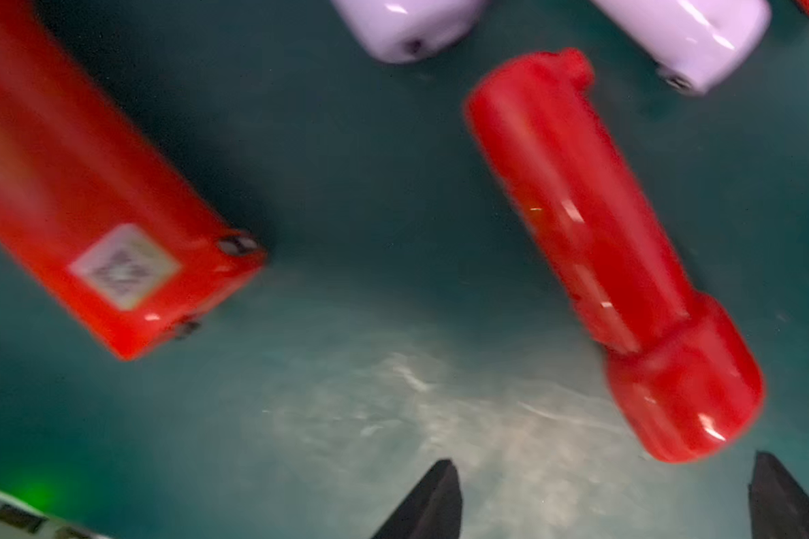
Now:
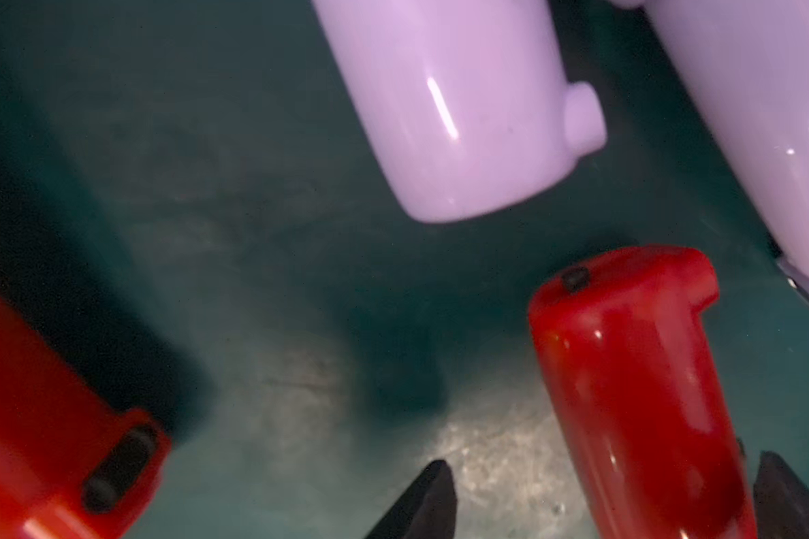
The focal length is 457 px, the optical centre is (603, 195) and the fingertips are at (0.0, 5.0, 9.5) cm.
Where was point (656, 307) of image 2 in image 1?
[543, 75]
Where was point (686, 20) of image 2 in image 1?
out of view
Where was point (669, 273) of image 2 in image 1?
[546, 62]
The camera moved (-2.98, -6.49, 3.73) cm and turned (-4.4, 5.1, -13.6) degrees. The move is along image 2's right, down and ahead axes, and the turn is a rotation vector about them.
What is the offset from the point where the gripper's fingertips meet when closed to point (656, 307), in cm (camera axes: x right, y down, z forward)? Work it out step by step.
Match in image 1: (543, 75)
Lens distortion: small
Corrected for the turn = (543, 75) rotated by (4.4, -5.1, 13.6) degrees = (535, 19)
Parallax in y = 19 - 307 = -288 px
Pixels from centre = 19 - 195 = -176 px
Depth = (focal length * move down - pixels from centre * move ahead) / parallax = (457 * (-6.49) - (-176) * 3.73) / (-288) = (-2965.93 - (-656.48)) / (-288) = -2309.45 / (-288) = 8.0 cm
Right of the camera ≈ 0.9 cm
Down from the camera ≈ 1.8 cm
From the fingertips = (right, down, depth) - fingertips = (0.9, 1.8, 8.0) - (0.0, 5.0, 9.5) = (0.9, -3.2, -1.5) cm
Between the fingers? no
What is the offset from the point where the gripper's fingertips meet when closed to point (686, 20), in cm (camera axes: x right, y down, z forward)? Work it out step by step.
Match in image 1: out of view, so can't triangulate
Estimated depth ≈ 7.9 cm
Right of the camera ≈ 1.4 cm
Down from the camera ≈ -2.8 cm
From the fingertips = (right, down, depth) - fingertips = (1.4, -2.8, 7.9) - (0.0, 5.0, 9.5) = (1.4, -7.8, -1.6) cm
Between the fingers? no
